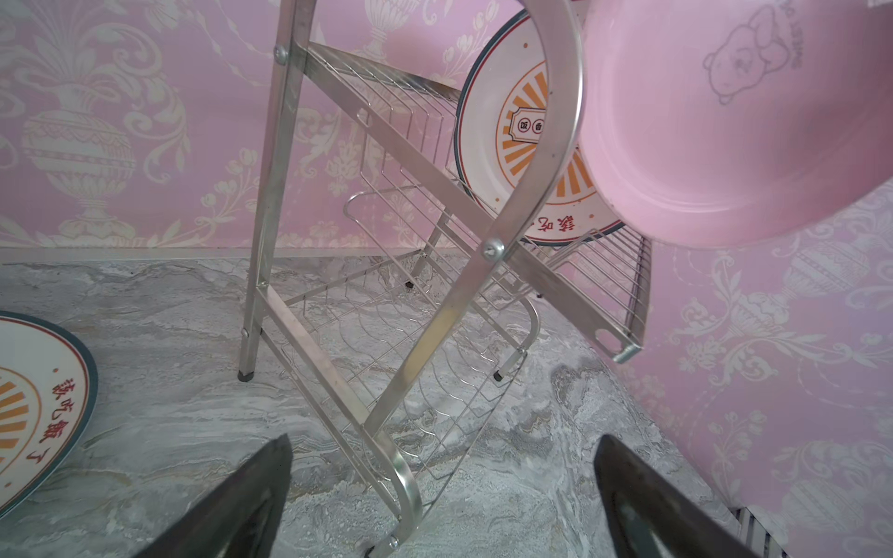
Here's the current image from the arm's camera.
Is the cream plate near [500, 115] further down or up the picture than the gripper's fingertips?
Up
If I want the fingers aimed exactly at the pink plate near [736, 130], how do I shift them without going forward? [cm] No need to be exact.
right by 18 and up by 8
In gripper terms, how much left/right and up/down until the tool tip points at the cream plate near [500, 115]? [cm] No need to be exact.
right by 6 and up by 8
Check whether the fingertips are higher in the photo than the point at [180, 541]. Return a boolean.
True
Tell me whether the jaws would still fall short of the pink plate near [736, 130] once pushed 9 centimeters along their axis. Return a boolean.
True
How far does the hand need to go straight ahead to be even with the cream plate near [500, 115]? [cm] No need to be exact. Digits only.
28
